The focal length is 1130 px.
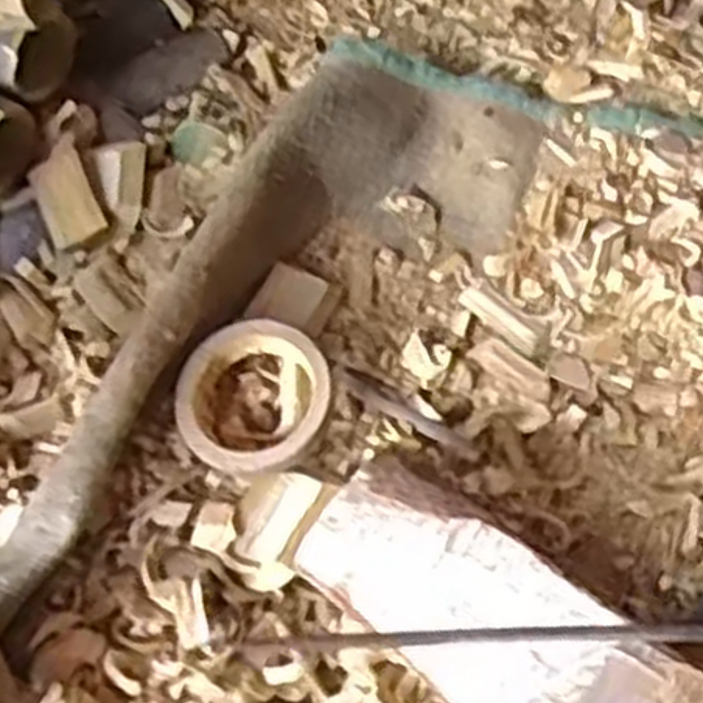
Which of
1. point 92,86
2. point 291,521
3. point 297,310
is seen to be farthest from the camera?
point 92,86

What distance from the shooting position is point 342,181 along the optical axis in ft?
2.014

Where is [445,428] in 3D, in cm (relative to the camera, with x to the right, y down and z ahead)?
(4.6, 3.7, 55.0)

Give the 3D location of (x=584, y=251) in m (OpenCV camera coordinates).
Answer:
(0.125, -0.054, 0.596)

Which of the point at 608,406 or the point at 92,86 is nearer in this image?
the point at 608,406

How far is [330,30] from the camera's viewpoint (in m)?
0.671

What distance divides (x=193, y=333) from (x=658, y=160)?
27.3 centimetres

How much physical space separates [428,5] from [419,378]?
24.9 centimetres

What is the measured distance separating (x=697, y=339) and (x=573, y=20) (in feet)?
0.733

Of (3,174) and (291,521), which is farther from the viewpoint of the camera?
(3,174)

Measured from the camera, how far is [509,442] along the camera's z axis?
552 millimetres

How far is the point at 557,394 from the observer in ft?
1.851

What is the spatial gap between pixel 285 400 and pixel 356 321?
0.059m

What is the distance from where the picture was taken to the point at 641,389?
0.565m

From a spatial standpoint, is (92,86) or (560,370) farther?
(92,86)

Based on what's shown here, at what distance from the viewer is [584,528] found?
54.0 centimetres

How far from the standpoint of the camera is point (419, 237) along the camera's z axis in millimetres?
612

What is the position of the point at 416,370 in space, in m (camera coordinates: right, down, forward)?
(0.033, 0.010, 0.570)

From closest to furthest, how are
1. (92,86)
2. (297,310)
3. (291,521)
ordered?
1. (291,521)
2. (297,310)
3. (92,86)

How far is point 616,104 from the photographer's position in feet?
2.092

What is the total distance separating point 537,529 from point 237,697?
153mm

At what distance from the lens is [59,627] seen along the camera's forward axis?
0.515 meters

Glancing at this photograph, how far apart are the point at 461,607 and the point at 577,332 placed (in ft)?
0.556
